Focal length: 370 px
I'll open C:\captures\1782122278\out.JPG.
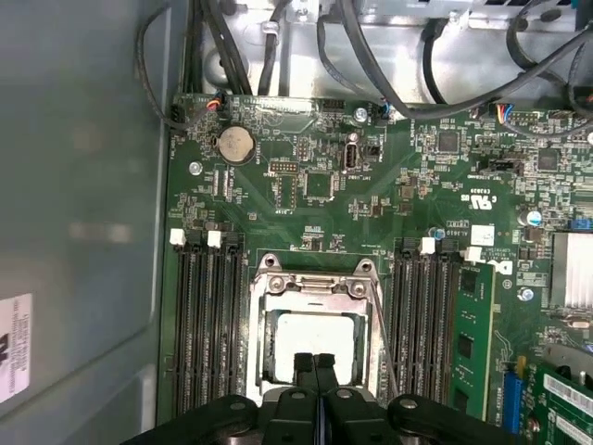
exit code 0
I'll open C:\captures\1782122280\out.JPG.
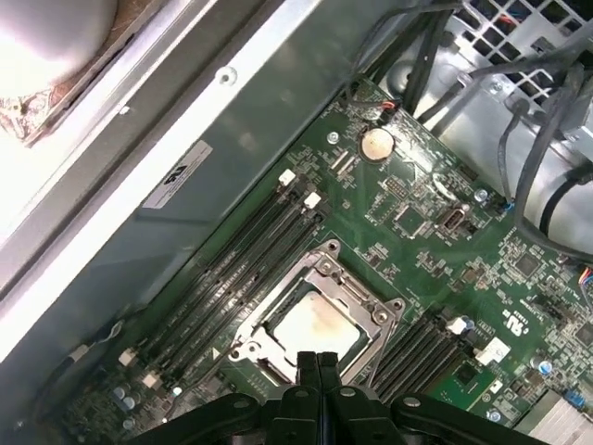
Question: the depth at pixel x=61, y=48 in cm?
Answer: approx. 23.4 centimetres

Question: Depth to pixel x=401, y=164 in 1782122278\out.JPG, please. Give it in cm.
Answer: approx. 21.2 centimetres

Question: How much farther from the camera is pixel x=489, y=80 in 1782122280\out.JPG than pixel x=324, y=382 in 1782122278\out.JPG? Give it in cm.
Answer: 11.5 centimetres

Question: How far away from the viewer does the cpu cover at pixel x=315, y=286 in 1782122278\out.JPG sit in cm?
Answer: approx. 20.7 centimetres

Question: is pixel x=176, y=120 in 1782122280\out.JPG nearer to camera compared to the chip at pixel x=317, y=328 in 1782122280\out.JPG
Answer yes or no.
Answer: yes

